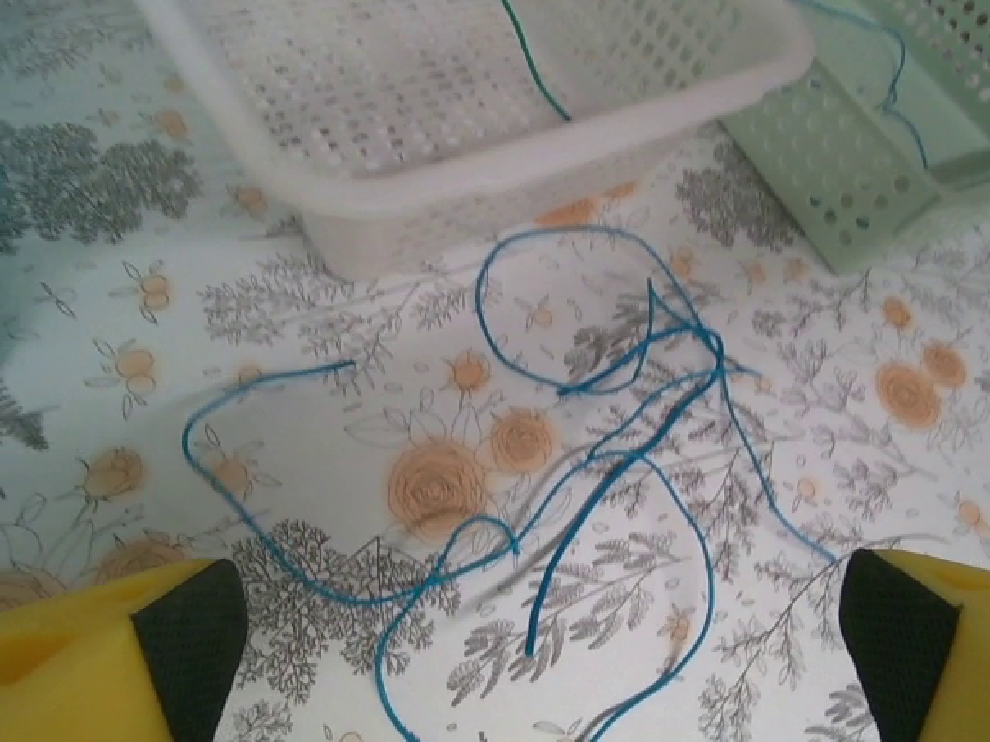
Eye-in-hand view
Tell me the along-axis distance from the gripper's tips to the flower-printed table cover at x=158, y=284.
181 mm
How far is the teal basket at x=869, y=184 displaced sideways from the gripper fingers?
Right 176 mm
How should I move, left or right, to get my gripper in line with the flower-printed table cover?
Left
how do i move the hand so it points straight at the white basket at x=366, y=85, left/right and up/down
Left 92 mm, up 50 mm
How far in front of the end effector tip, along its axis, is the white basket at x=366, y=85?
302 mm
